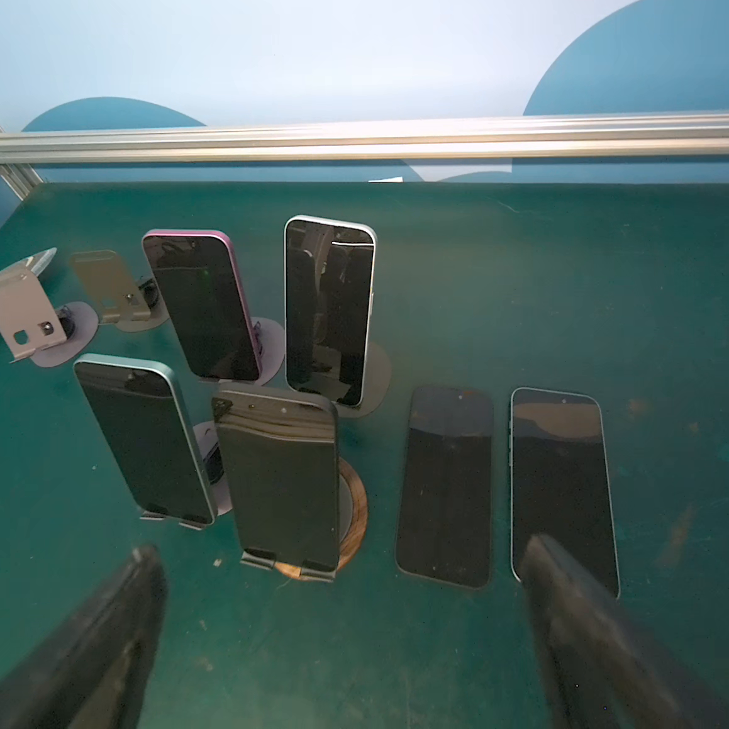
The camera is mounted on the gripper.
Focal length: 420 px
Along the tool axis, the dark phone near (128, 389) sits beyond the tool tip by 160 mm.
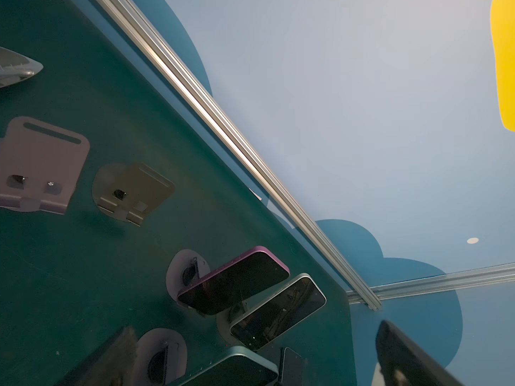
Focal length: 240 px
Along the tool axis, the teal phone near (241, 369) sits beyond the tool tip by 67 mm.
